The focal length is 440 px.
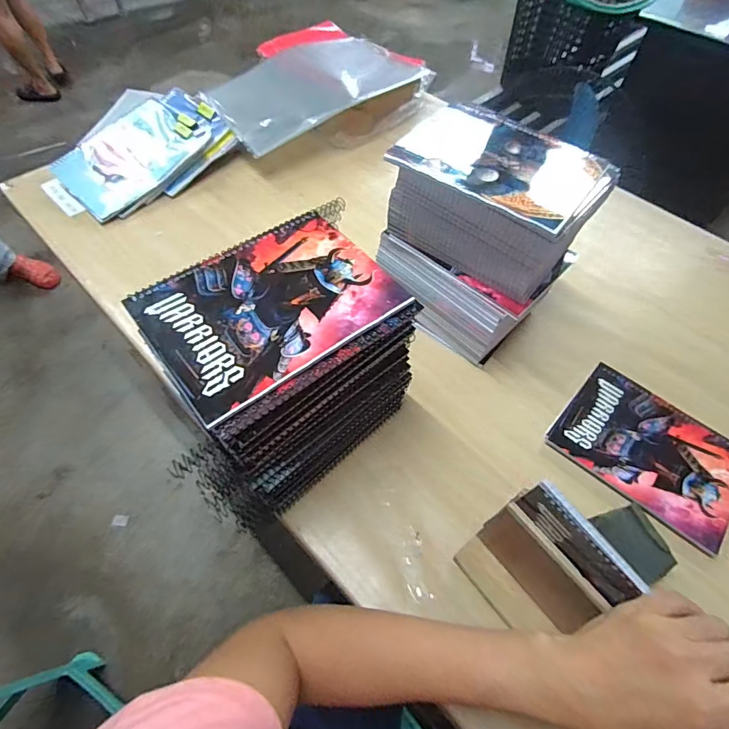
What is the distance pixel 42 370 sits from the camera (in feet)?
5.721

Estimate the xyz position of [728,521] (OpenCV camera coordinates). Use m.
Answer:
(0.405, 0.175, 0.486)

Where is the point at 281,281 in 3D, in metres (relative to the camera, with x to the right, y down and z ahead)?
(-0.073, -0.072, 0.383)

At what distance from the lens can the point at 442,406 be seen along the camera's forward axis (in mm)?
563

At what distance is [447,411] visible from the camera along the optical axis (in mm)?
561

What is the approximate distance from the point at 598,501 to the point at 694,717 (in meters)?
0.260

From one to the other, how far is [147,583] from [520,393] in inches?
50.43

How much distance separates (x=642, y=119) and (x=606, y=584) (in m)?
2.396

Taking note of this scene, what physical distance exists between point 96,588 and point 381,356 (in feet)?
4.552

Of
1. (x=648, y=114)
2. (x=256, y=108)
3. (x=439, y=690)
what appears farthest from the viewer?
(x=648, y=114)

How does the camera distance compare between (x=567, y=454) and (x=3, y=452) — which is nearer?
(x=567, y=454)

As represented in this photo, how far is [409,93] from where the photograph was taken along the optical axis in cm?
94.5

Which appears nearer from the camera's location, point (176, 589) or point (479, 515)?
point (479, 515)

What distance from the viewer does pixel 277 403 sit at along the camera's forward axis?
0.329 metres

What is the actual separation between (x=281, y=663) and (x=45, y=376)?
184.3 centimetres

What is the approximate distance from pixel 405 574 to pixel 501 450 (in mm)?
186

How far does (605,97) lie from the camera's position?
2.030 meters

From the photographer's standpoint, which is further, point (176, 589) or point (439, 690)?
point (176, 589)

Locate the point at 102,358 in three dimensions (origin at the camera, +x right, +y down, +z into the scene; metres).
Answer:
(-1.033, -0.024, 1.720)

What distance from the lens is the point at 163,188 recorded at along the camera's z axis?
0.794 m

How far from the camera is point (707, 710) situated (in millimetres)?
240

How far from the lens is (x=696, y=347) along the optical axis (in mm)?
627

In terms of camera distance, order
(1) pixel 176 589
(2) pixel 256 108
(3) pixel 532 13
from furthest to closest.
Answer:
(3) pixel 532 13 → (1) pixel 176 589 → (2) pixel 256 108
